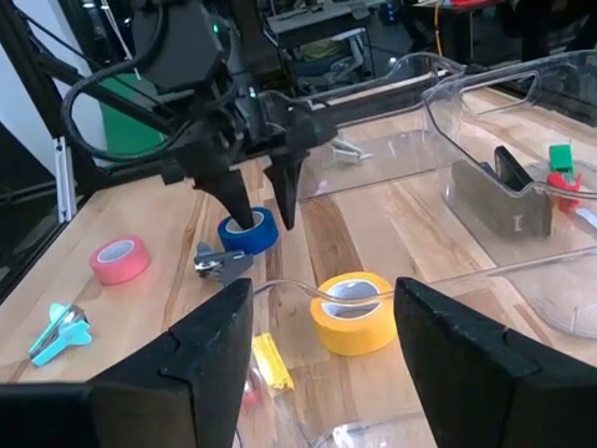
- Tell me the gap between the fingertips and the blue tape roll at [254, 240]. (Unit: centimetres) Tell me briefly.
- The blue tape roll at [254, 240] is 30.5 centimetres away.
- The pink tape roll at [122, 256] sits on which side of the fingers, left or right? Tell me briefly.
- Left for the pink tape roll at [122, 256].
- How far is the yellow tape roll at [356, 329] from the tool's pointing line, up or down, in the wrist camera image (centimetres)? Tell me briefly.
- A correction of 10.1 centimetres down.
- How far forward along the gripper's pointing direction does the yellow tape roll at [356, 329] sit relative to the gripper's fingertips (centimetres)? Tell me briefly.
- 12.9 centimetres forward.
- To center the gripper on the yellow tape roll at [356, 329], go left or right? Tell me briefly.
- Right, as far as I can tell.
- How much further along its pointing direction must the tool tip go to reach the level of the pink tape roll at [122, 256] (centimetres)? Tell me briefly.
- Approximately 29.5 centimetres.
